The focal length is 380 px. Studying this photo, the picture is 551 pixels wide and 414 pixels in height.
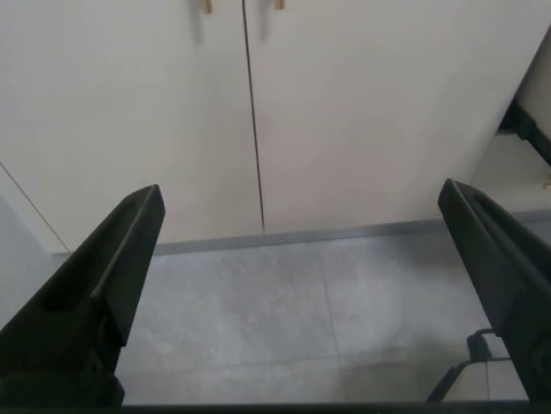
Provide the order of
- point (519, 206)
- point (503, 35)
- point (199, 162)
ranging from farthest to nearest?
point (519, 206) → point (199, 162) → point (503, 35)

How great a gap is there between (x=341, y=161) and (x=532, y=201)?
0.467 metres

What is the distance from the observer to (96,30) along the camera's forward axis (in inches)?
17.73

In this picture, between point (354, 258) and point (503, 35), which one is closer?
point (503, 35)

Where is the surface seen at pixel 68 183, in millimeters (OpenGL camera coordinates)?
(-357, 41, -632)

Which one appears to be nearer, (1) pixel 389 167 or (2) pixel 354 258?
(1) pixel 389 167

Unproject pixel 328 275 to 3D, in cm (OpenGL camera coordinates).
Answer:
(12.6, -16.1, -86.9)

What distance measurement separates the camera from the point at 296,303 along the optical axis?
32.55 inches

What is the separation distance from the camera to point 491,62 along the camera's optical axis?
53.5 cm

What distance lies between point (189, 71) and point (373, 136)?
311mm

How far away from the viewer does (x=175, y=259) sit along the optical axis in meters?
0.913

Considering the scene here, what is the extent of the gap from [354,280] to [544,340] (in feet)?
2.633

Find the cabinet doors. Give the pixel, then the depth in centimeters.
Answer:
[369,105], 57.2 centimeters

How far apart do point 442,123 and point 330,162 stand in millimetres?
196

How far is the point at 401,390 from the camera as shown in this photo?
2.282ft

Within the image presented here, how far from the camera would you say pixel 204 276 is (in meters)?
0.880

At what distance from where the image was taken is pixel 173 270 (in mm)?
891

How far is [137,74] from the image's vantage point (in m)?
0.499
